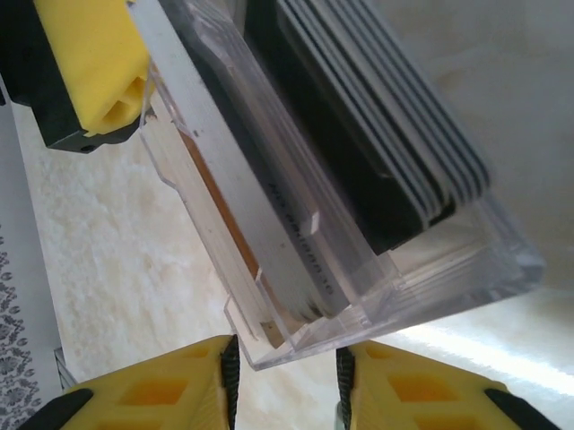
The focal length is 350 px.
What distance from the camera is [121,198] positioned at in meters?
0.284

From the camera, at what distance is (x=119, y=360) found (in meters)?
0.376

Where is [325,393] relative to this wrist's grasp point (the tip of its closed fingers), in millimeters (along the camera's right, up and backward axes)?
(17, -47, -71)

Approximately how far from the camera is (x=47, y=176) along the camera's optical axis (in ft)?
1.407

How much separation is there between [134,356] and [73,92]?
11.52 inches

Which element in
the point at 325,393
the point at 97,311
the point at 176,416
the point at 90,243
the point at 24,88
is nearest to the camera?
the point at 176,416

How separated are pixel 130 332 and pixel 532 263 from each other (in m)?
0.335

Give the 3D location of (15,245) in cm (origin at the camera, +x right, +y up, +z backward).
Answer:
(-42.8, -4.1, -55.0)

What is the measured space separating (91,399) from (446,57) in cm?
11.9

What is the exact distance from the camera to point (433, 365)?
72 mm

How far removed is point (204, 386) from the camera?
2.57 inches

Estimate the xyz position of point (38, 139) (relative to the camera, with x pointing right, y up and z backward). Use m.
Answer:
(-0.306, 0.098, -0.429)

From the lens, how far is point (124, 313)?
33.5 cm

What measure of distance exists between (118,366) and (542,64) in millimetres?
435

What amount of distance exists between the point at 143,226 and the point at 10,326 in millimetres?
480

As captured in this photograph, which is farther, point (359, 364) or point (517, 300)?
point (517, 300)

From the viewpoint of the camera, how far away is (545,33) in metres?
0.085

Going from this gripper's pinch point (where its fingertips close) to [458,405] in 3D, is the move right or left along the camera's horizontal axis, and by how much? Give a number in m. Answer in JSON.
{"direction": "right", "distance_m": 0.028}

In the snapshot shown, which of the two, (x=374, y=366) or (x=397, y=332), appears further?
(x=397, y=332)

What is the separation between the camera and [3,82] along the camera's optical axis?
0.436 ft

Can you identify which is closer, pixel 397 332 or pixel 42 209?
pixel 397 332

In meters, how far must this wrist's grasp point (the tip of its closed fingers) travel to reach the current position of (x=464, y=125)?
0.079

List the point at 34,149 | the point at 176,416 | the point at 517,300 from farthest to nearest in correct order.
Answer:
the point at 34,149 → the point at 517,300 → the point at 176,416

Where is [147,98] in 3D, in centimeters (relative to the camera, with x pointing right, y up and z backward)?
(-5.1, 4.3, -12.7)

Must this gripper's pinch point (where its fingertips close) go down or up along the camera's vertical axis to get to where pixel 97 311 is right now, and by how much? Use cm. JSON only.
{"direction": "down", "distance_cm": 6.9}

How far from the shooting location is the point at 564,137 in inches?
3.41

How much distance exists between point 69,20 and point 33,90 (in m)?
0.027
